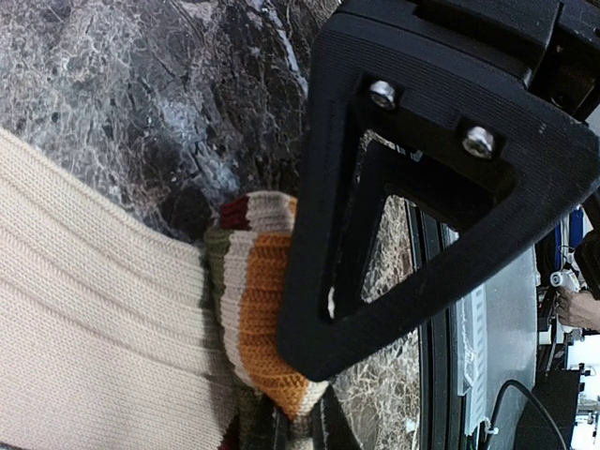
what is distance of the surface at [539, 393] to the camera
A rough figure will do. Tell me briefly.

Around 0.41 meters.

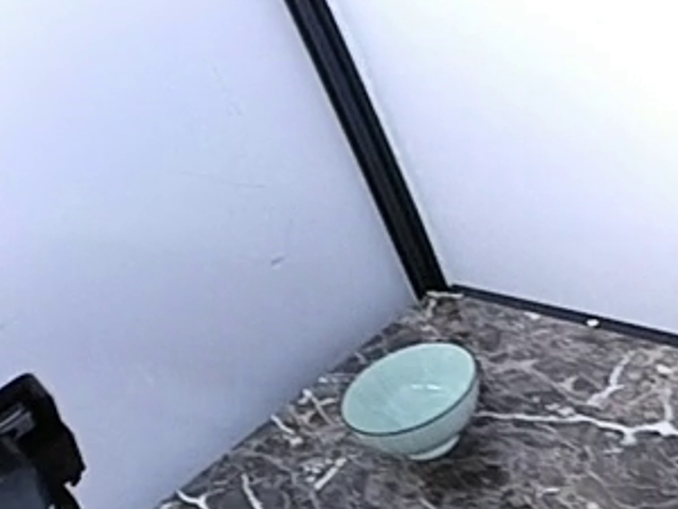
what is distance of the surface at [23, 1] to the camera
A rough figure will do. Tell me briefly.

Around 0.63 meters.

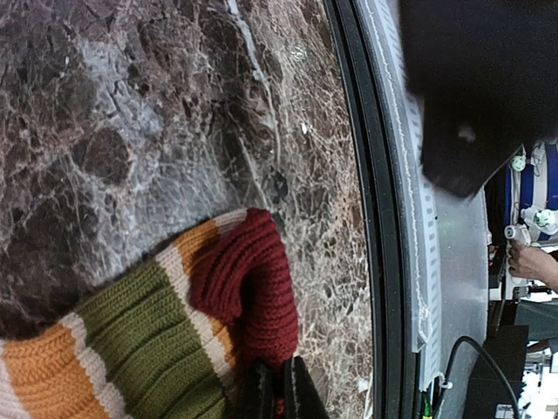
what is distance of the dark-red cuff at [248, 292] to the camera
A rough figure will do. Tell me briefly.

Around 0.09 meters.

